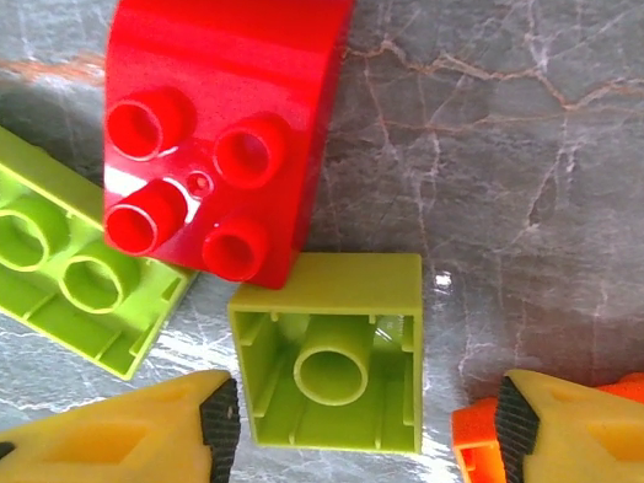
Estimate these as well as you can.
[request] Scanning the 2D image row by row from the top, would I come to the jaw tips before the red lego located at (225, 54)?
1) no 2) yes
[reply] 1
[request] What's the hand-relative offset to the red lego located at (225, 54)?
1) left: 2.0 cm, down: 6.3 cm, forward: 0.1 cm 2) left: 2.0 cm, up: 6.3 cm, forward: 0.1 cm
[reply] 2
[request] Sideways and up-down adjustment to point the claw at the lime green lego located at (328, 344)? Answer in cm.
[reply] Left: 0.7 cm, up: 1.7 cm.
